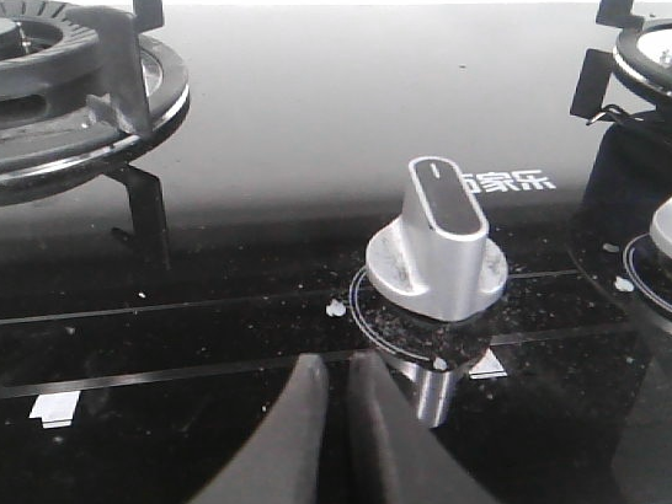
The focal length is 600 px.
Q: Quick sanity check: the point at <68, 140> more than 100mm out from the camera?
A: yes
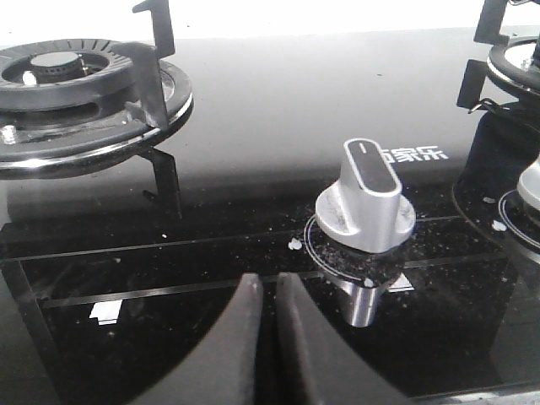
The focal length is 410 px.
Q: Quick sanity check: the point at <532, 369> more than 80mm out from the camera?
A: yes
